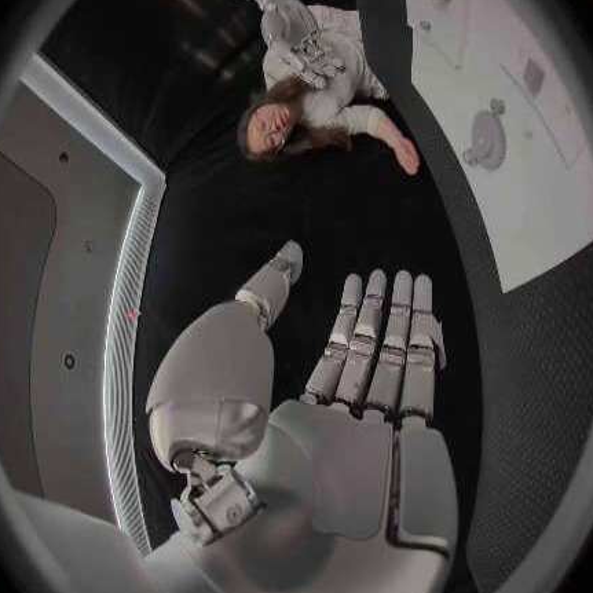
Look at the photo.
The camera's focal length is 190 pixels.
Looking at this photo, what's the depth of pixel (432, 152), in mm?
273
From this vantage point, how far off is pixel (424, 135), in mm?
283
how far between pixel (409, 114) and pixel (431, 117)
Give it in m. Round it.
0.11
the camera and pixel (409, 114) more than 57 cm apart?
no
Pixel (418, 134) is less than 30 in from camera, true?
yes
